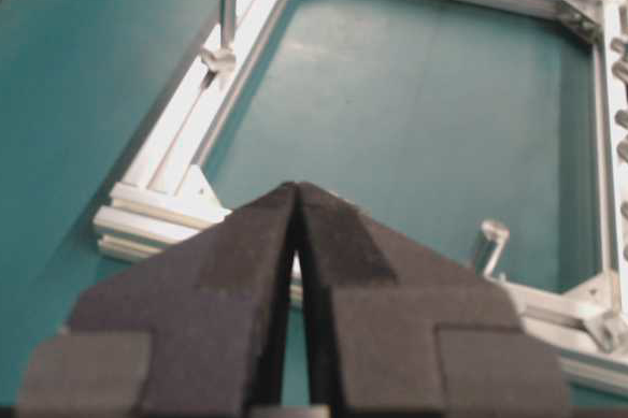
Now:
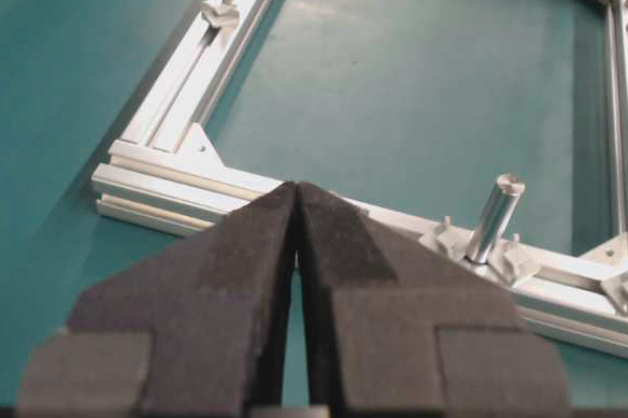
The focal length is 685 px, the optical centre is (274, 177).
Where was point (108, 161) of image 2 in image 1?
[109, 204]
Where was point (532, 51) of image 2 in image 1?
[520, 90]
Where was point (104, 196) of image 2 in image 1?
[106, 237]
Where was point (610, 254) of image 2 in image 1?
[593, 292]
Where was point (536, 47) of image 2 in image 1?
[524, 87]
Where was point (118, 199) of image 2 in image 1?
[119, 240]
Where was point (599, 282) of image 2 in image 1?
[582, 320]
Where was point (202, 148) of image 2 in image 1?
[201, 191]
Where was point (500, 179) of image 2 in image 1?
[485, 225]
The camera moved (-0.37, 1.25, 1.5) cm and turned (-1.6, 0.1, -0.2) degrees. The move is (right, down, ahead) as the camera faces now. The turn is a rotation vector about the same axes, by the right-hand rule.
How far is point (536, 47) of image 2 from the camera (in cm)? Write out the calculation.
In image 1: (524, 87)
Lens distortion: small
Corrected for the turn = (524, 87) rotated by (1.6, -0.1, 0.2) degrees = (524, 68)
Parallax in y = 68 - 47 = 21 px
Pixels from centre = 68 - 177 = -109 px
Depth = (focal length * move down - pixels from centre * move ahead) / parallax = (685 * 1.25 - (-109) * 1.5) / 21 = (856.25 - (-163.5)) / 21 = 1019.75 / 21 = 48.6 cm
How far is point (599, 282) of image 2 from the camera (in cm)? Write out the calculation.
In image 1: (582, 320)
Lens distortion: small
Corrected for the turn = (582, 320) rotated by (1.6, -0.1, 0.2) degrees = (578, 301)
Parallax in x = 578 - 599 = -21 px
Pixels from centre = 578 - 274 = 304 px
Depth = (focal length * move right - pixels from centre * move ahead) / parallax = (685 * (-0.37) - 304 * 1.5) / (-21) = (-253.45 - 456) / (-21) = -709.45 / (-21) = 33.8 cm
